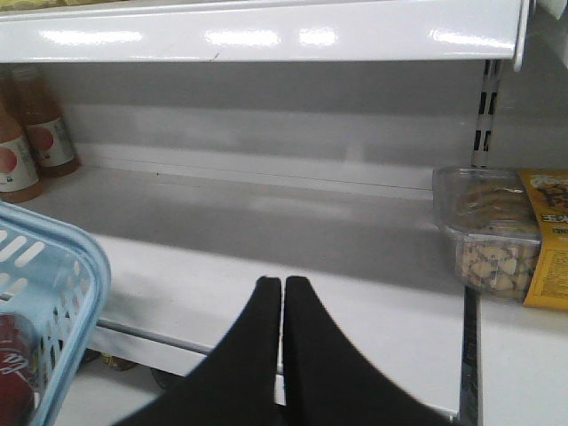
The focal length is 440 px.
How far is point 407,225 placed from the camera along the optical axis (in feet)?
1.912

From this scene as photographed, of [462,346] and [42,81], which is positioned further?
[42,81]

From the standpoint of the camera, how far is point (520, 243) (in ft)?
1.274

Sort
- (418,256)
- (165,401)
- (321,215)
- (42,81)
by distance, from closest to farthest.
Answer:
(165,401), (418,256), (321,215), (42,81)

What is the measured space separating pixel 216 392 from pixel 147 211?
657mm

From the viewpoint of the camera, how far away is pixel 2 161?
722mm

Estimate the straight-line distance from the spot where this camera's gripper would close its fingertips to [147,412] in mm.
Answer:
63

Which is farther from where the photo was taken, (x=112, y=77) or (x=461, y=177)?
(x=112, y=77)

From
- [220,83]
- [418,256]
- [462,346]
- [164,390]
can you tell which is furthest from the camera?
[220,83]

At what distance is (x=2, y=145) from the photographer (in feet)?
2.351

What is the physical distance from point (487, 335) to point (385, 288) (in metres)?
0.108

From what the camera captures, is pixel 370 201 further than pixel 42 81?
No

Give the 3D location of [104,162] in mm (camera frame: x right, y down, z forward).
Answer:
(-355, -73, 872)

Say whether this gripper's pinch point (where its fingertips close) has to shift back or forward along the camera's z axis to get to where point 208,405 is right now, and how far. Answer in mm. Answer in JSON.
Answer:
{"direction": "back", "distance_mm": 58}

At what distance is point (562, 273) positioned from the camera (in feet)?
1.275

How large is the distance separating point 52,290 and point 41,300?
0.057 feet

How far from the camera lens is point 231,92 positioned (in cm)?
67.9

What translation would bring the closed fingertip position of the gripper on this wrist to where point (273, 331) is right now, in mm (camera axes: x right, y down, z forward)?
(-2, -4, -33)

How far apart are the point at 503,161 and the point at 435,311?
0.245 m

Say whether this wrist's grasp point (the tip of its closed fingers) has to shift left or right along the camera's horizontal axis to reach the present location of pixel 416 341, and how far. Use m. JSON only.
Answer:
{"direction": "right", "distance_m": 0.122}

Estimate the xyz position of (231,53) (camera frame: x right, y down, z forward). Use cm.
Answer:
(-3.0, -8.4, 25.4)

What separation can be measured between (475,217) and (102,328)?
1.295ft

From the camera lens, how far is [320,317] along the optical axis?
94 mm

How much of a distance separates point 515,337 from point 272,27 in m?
0.346

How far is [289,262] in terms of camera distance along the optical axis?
0.536 meters

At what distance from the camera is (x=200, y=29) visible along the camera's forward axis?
0.258 m

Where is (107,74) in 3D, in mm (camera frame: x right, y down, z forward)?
(-304, -217, 762)
